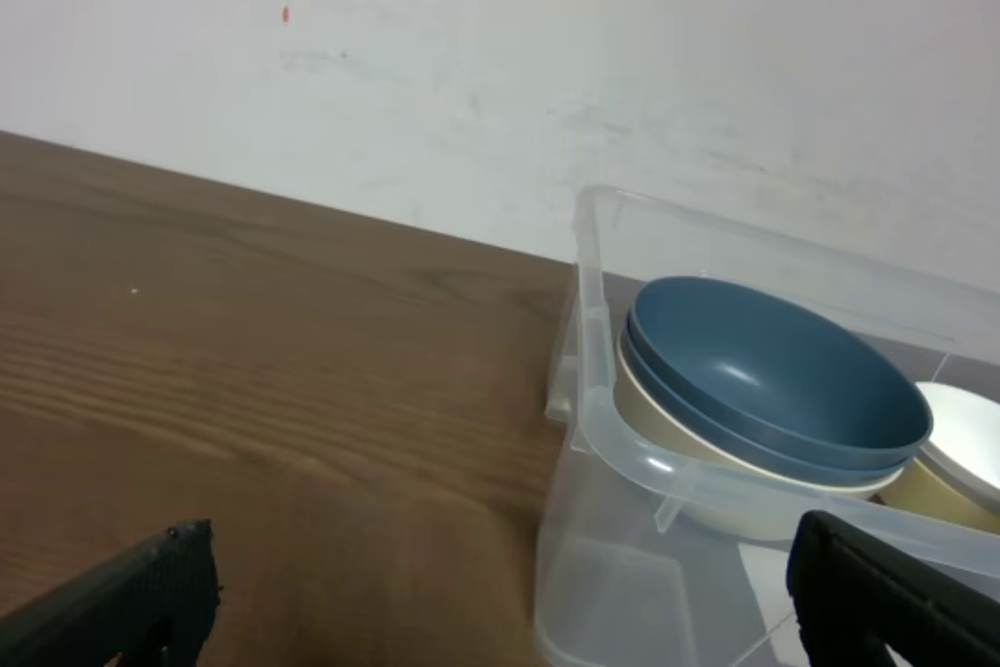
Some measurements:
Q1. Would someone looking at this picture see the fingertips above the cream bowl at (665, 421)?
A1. no

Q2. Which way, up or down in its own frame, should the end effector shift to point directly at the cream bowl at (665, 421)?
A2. down

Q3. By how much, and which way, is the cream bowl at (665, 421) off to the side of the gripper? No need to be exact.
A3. right: 88 mm

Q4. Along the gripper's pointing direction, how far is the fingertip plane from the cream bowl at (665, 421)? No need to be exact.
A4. about 181 mm

